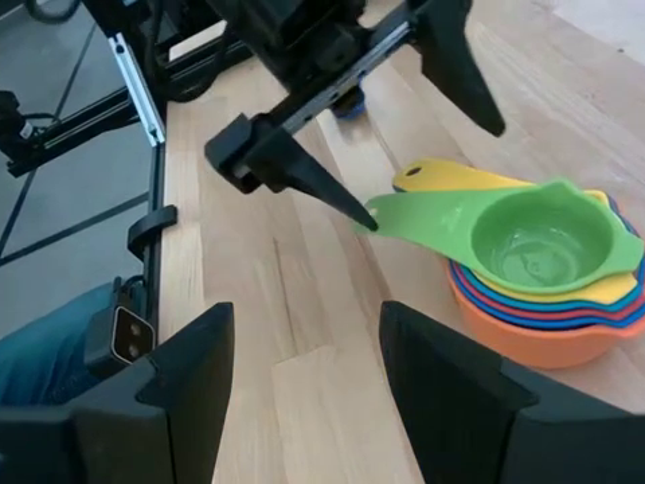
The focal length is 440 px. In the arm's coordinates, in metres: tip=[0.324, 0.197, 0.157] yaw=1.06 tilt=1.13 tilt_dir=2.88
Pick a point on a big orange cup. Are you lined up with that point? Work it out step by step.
Big orange cup: pixel (550, 350)
Going straight down, the gripper lands at: (435, 471)
Error right in the picture ≈ 0.068 m
Error up in the picture ≈ 0.037 m
Picture right, in the arm's axes = (cos(yaw), sin(yaw)) = (cos(1.06), sin(1.06)) = (0.489, 0.872)
Picture up, in the arm's axes = (-sin(yaw), cos(yaw)) = (-0.872, 0.489)
Move = error right × picture right + error up × picture up = 0.068 × (0.489, 0.872) + 0.037 × (-0.872, 0.489) = (0.001, 0.077) m
Goal = tip + move = (0.324, 0.197) + (0.001, 0.077) = (0.325, 0.274) m
Distance to move = √(0.001² + 0.077²) = 0.077 m
Lined up (within 0.02 m)? 0.077 ≥ 0.02, so no
